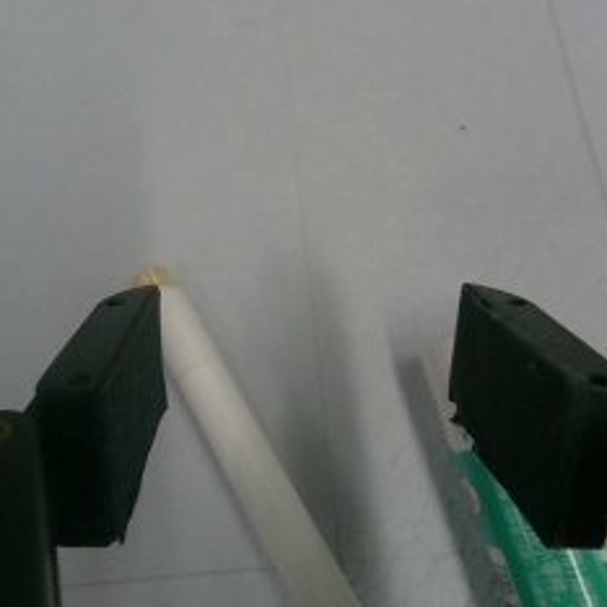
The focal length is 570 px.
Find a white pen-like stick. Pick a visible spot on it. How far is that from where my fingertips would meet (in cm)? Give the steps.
Where the fingertips would meet: at (303, 327), depth ≈ 11.2 cm
White pen-like stick: at (299, 553), depth ≈ 13.0 cm
Forward = object depth - fingertip depth = 13.0 - 11.2 = 1.8 cm
Right of the fingertips ≈ 0.1 cm
Down from the fingertips ≈ 5.3 cm
Distance = √(forward² + right² + down²) = √(1.8² + 0.1² + 5.3²) = 5.6 cm
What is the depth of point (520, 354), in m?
0.081
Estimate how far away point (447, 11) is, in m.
0.186
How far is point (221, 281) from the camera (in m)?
0.157
